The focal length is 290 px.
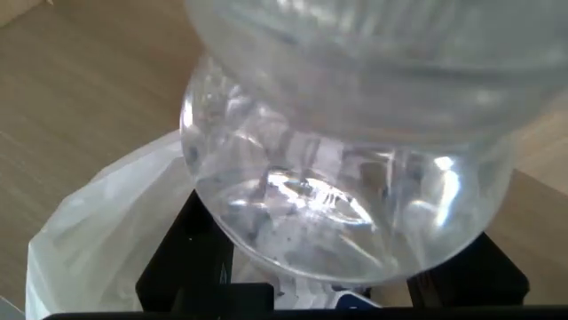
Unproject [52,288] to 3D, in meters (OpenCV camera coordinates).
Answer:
(-0.191, 0.108, 0.237)

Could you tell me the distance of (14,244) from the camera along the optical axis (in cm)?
29.1

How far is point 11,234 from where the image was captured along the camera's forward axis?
295 millimetres

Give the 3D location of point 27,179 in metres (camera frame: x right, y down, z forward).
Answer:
(-0.286, 0.024, 0.319)

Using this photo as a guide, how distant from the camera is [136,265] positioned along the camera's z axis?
0.288m

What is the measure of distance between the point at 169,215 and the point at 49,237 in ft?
0.324

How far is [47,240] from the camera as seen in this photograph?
0.772 feet

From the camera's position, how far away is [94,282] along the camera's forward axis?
26.7 centimetres

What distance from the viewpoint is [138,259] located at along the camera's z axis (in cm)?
28.9

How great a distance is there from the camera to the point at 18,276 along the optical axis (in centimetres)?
28.0

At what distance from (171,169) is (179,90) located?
0.508ft

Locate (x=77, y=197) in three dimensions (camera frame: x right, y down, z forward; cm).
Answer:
(-17.0, 3.3, 23.7)

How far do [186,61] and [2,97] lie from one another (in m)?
0.227

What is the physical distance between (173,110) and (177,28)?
5.64 inches

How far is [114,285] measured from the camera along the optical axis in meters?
0.277

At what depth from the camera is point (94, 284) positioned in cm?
26.7
